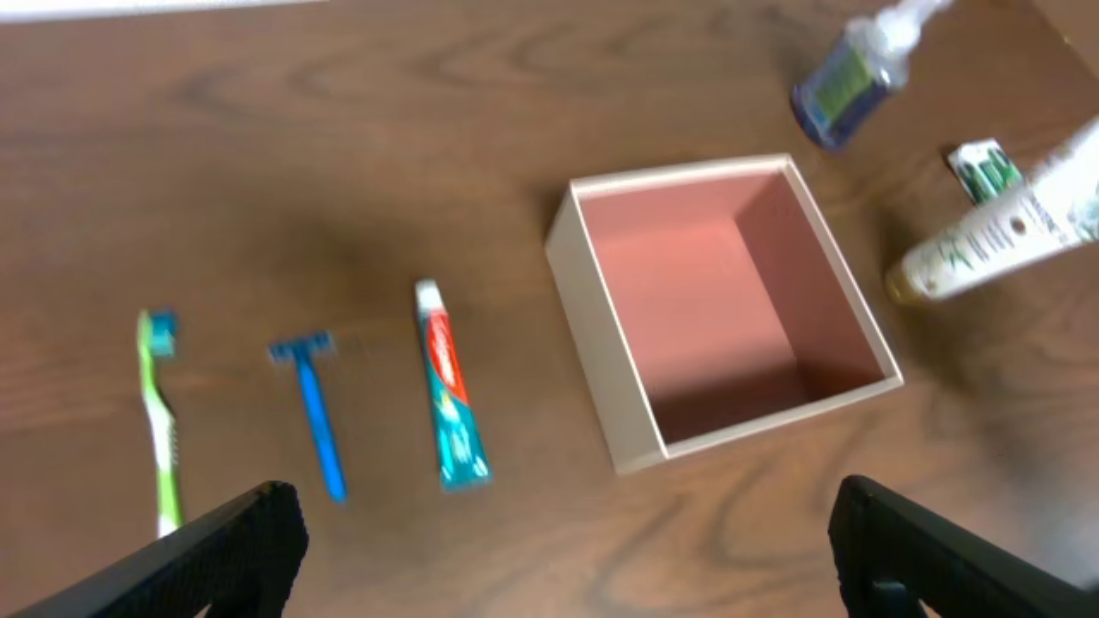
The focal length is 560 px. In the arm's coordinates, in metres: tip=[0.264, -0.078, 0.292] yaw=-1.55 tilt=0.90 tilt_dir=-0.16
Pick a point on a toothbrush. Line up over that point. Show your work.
Toothbrush: at (160, 421)
Where the gripper would land: (448, 546)
Gap right in the picture ≈ -0.192 m
Gap up in the picture ≈ 0.071 m
Picture right, in the arm's axes = (cos(yaw), sin(yaw)) = (cos(-1.55), sin(-1.55)) = (0.021, -1.000)
Picture up, in the arm's axes = (-sin(yaw), cos(yaw)) = (1.000, 0.021)
Move = gap right × picture right + gap up × picture up = -0.192 × (0.021, -1.000) + 0.071 × (1.000, 0.021) = (0.067, 0.193) m
Goal = tip + move = (0.264, -0.078) + (0.067, 0.193) = (0.331, 0.115) m
Distance to move = √(0.067² + 0.193²) = 0.204 m
Lined up to begin with (within 0.02 m)? 0.204 ≥ 0.02, so no
